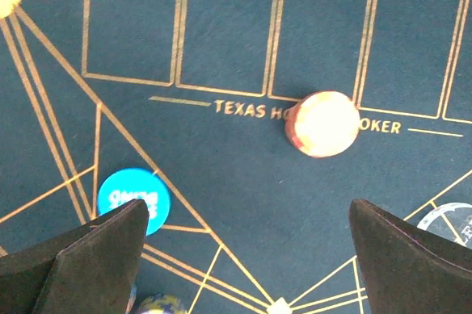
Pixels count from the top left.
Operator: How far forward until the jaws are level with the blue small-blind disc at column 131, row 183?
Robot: 6.0 centimeters
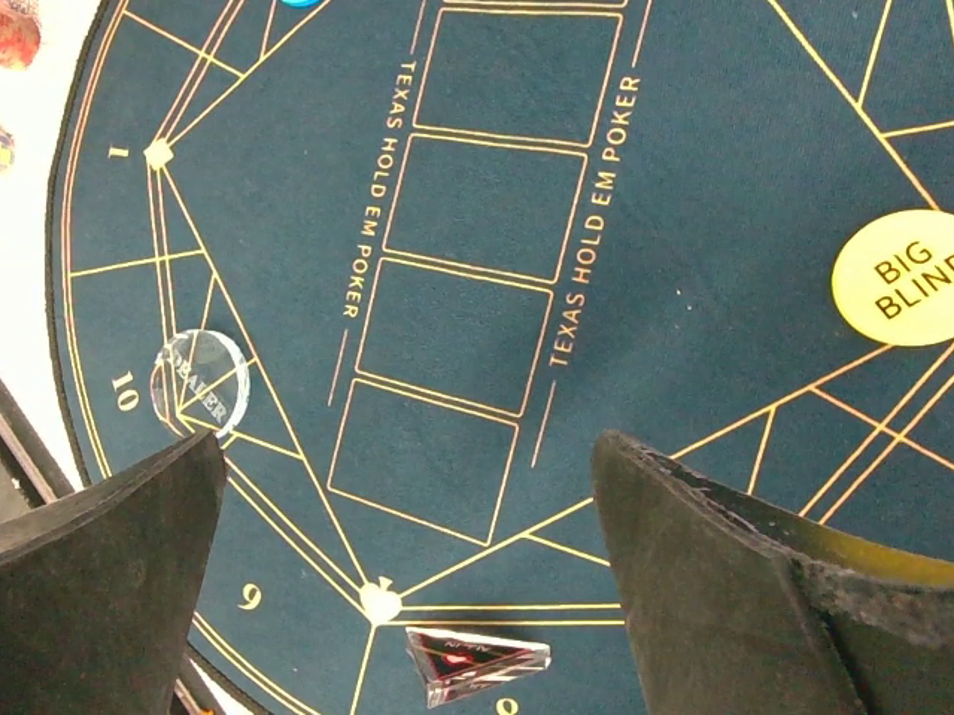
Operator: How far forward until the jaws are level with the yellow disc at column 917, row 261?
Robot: 9.9 centimeters
